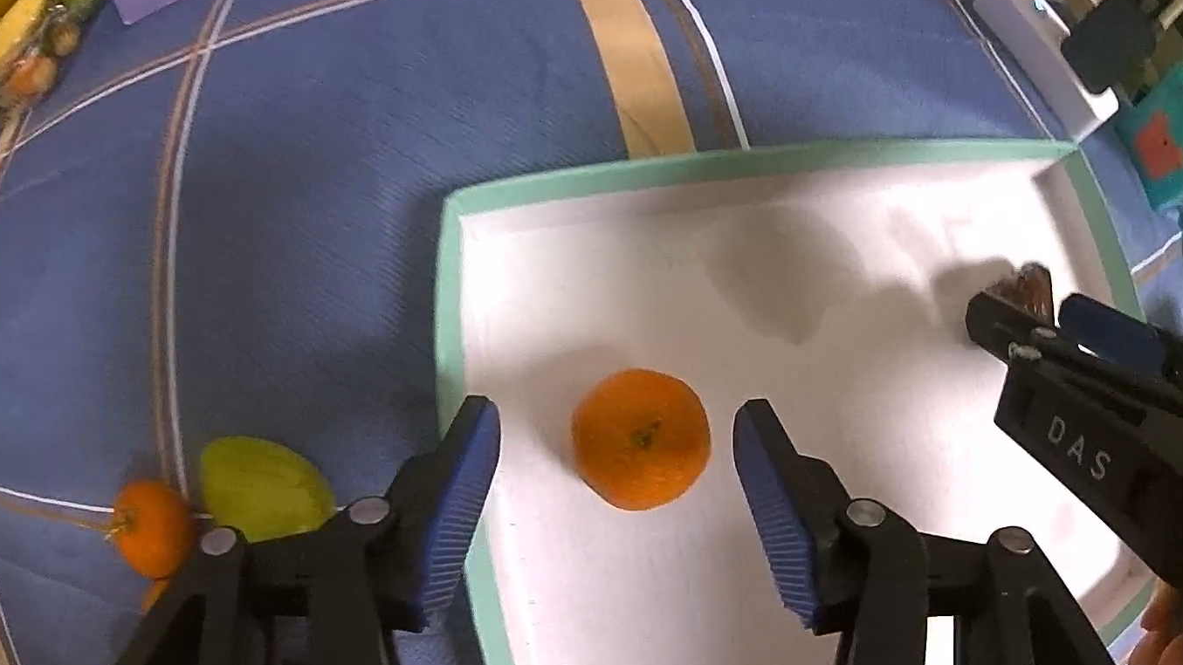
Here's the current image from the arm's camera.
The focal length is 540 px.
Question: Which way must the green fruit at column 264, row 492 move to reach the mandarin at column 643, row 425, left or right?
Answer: right

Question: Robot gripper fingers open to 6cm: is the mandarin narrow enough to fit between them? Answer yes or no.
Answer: yes

